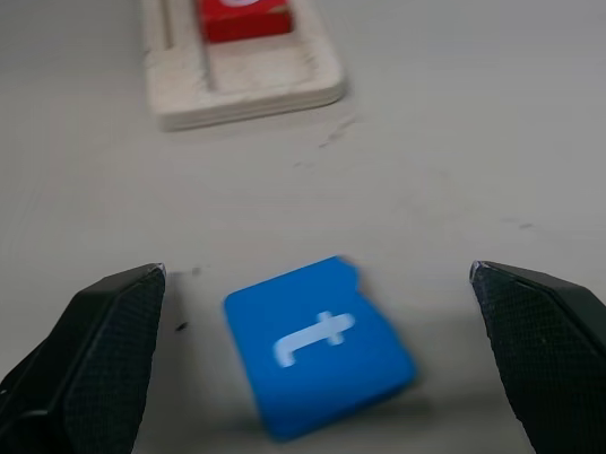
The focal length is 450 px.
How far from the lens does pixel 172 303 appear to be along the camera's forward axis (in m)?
0.099

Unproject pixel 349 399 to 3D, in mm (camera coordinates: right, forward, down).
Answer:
(9, 82, 32)

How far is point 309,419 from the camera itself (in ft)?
0.264

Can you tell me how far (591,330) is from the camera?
6.7cm

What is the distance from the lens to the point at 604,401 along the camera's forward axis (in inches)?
2.46

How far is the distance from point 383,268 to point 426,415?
0.108 ft

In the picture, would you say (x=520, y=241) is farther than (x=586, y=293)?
Yes

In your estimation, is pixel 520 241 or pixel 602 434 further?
pixel 520 241

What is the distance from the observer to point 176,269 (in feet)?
0.338

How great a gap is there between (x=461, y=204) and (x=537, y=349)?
0.047 meters

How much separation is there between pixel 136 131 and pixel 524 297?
10.7 centimetres

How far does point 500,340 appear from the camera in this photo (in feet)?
0.297

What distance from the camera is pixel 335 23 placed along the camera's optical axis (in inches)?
6.26

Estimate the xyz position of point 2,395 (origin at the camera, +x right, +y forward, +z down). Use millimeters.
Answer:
(-39, 55, 22)

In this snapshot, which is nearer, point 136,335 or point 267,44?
point 136,335

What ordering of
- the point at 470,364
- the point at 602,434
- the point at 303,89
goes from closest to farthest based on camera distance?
the point at 602,434
the point at 470,364
the point at 303,89

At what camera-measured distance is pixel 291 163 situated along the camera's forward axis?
12.3 cm

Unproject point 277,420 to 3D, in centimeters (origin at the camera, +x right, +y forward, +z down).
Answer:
(-0.5, 8.0, 3.5)

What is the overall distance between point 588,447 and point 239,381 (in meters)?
0.060

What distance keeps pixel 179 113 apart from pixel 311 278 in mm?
64

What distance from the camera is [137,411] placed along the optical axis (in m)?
0.079

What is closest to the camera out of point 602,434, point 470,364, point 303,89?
point 602,434
